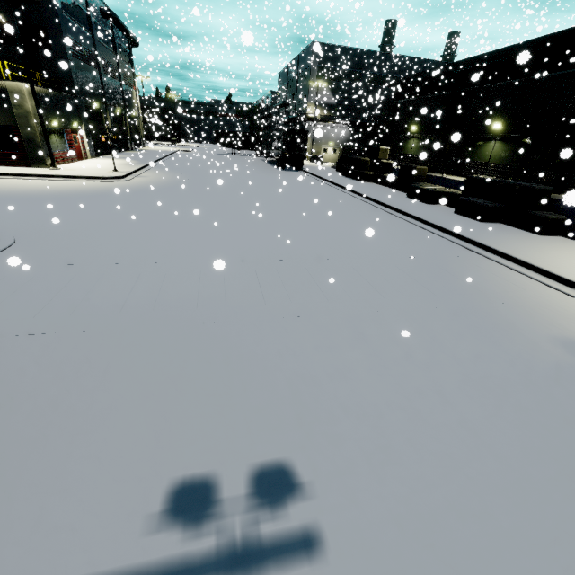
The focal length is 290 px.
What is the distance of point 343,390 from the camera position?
4.13 metres

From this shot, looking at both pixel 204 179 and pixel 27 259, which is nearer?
pixel 27 259

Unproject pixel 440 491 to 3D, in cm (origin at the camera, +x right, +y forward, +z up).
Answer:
(160, 300, -213)

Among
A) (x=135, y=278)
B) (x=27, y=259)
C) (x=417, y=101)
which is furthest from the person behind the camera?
(x=417, y=101)

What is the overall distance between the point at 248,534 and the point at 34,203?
50.4 feet

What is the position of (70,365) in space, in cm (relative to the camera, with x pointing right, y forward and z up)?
(-319, 423, -114)

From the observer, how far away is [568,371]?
15.9 feet

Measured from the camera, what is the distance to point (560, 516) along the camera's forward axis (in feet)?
9.40

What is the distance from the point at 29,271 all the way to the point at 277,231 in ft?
23.9

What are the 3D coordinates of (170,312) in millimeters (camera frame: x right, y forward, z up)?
(-2291, 5617, -483)

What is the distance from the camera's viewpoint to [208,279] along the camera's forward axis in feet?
22.9

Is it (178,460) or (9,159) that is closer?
(178,460)

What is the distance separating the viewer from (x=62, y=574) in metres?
2.26

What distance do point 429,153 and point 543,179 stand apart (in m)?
9.45

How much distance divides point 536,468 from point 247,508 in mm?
3290

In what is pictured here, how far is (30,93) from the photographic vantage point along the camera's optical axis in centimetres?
1839

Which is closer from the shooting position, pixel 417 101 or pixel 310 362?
pixel 310 362

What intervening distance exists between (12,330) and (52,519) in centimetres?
366

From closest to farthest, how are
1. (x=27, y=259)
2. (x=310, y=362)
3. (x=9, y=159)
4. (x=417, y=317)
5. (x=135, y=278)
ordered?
(x=310, y=362) < (x=417, y=317) < (x=135, y=278) < (x=27, y=259) < (x=9, y=159)

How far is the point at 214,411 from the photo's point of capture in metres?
3.68

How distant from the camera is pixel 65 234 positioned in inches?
361

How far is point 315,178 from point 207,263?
851 inches

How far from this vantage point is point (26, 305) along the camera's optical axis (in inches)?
216
